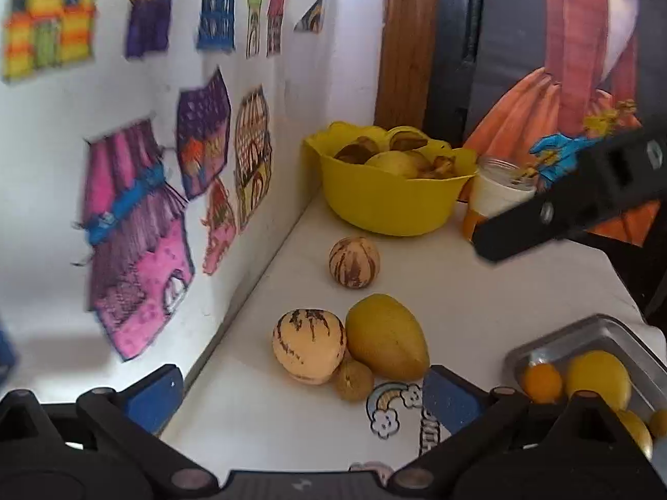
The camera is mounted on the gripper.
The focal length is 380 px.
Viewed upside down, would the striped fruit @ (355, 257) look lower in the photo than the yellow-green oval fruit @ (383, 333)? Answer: yes
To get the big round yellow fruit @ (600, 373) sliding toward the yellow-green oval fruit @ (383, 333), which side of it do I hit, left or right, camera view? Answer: right
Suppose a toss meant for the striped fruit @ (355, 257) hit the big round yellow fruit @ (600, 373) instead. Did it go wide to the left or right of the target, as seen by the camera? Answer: right
